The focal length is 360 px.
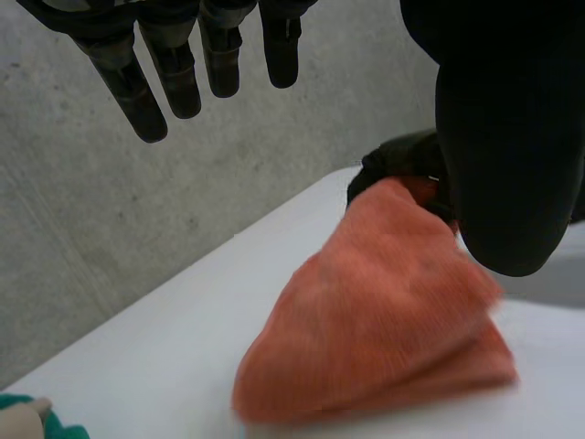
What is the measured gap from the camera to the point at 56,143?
57.9 cm

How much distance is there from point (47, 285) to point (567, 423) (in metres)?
0.663

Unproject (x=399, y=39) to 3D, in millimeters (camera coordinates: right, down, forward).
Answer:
(361, -620, 1208)

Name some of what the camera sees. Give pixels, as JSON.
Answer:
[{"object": "towel", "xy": [385, 311]}]

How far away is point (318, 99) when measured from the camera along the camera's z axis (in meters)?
0.961

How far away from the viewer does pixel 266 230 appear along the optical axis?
2.401ft

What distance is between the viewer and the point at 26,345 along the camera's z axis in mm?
555

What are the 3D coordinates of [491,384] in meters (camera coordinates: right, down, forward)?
(0.130, 0.106, 0.233)

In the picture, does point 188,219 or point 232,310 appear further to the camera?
point 188,219

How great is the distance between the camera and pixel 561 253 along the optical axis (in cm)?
32.9

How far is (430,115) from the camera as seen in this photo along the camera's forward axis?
1342 mm

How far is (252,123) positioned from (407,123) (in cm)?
65.1

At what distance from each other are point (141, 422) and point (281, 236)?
37.9 cm

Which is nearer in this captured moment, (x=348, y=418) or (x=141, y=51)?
(x=348, y=418)

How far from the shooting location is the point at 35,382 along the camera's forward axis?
512 millimetres

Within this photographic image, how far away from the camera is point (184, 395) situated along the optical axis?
0.352 m

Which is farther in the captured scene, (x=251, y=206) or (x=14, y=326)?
(x=251, y=206)

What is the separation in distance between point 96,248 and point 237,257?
0.242m
